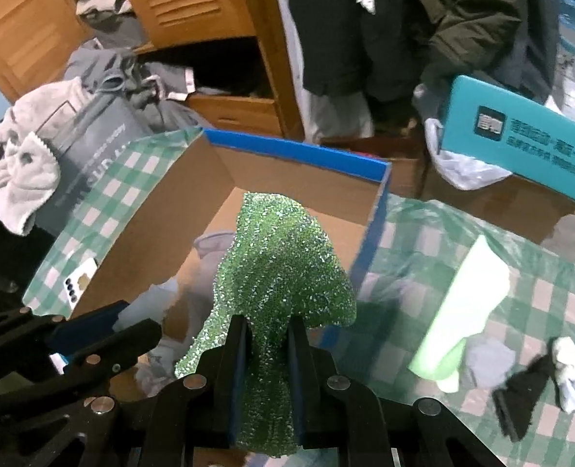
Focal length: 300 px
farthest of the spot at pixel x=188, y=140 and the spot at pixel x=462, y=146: spot at pixel x=188, y=140
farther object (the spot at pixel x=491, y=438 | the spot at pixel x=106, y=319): spot at pixel x=491, y=438
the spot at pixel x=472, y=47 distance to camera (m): 0.318
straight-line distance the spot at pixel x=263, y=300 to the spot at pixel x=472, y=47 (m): 0.466
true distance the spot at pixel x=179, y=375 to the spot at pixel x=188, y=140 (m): 0.574
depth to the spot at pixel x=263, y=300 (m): 0.113
